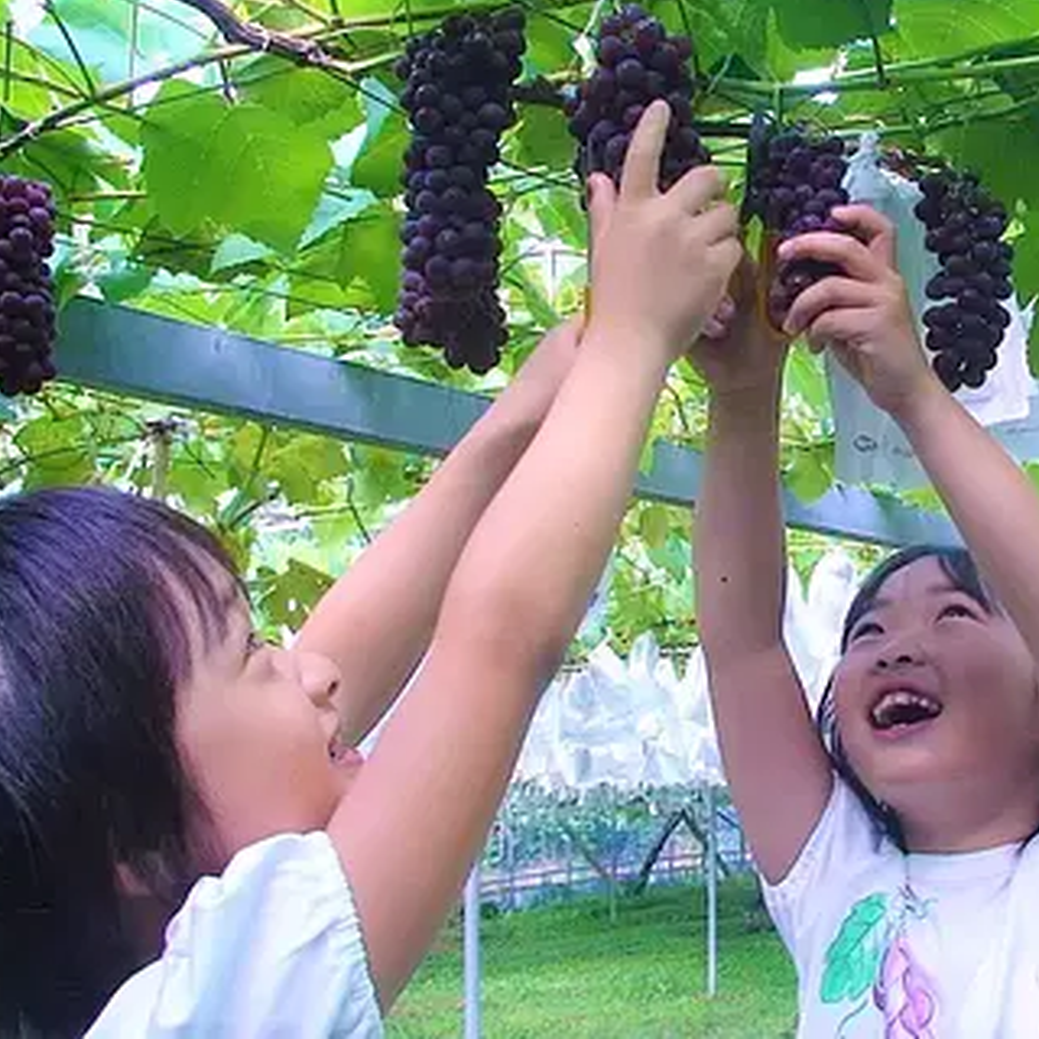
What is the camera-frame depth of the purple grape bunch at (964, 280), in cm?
120.5
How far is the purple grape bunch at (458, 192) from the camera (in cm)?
109.4
